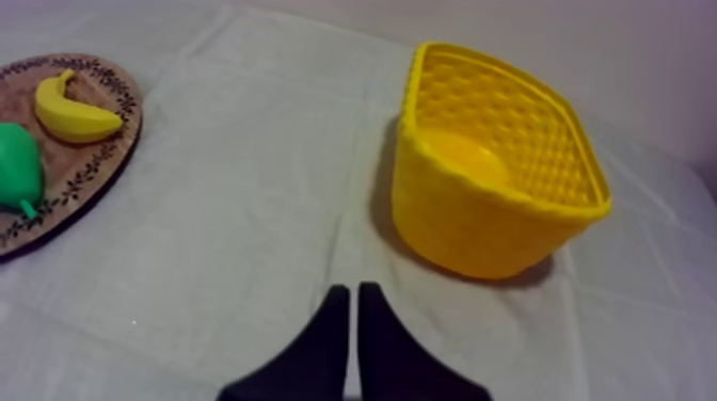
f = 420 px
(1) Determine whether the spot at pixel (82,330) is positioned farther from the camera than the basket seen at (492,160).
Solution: nope
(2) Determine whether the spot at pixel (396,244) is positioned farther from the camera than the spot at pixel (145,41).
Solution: nope
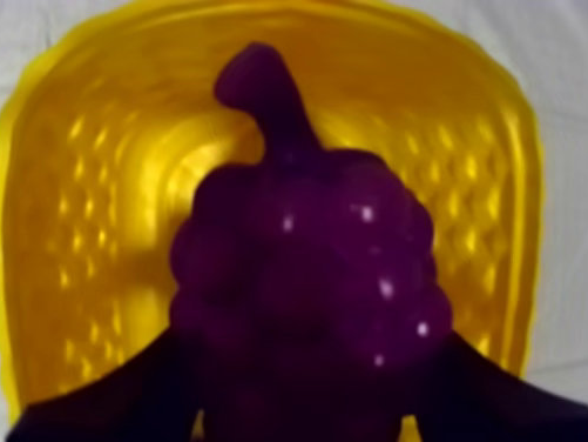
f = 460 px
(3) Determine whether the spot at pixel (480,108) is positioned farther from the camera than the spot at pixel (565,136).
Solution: nope
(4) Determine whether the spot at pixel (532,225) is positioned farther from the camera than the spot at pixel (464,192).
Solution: nope
